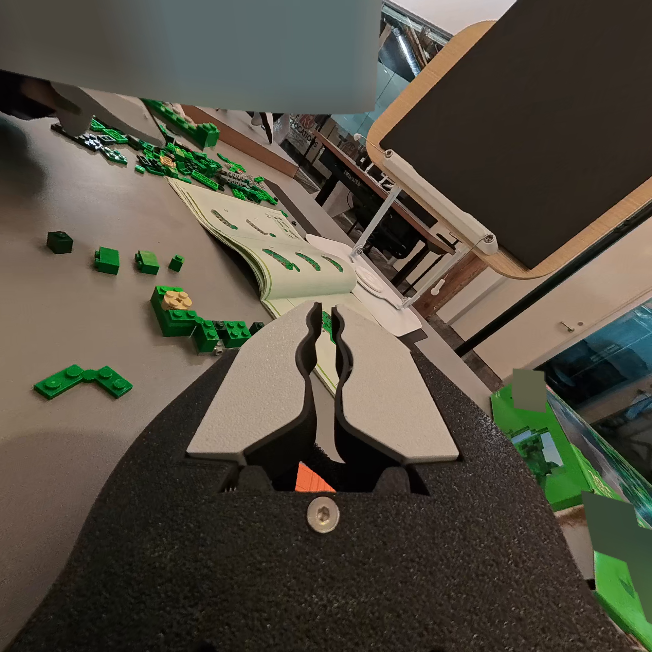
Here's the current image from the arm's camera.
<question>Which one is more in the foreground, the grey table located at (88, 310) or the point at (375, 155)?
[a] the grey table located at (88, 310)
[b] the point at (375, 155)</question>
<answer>a</answer>
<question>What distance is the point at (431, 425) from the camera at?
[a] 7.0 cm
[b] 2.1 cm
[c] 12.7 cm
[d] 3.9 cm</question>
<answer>a</answer>
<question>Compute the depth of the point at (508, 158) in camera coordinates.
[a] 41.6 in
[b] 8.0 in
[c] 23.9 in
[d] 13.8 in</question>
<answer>d</answer>
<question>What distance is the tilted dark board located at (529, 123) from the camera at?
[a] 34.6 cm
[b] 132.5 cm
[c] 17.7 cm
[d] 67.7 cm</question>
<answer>a</answer>
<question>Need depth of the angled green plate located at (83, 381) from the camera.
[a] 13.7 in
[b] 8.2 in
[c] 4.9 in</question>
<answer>c</answer>
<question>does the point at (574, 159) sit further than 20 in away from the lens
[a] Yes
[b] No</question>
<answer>b</answer>
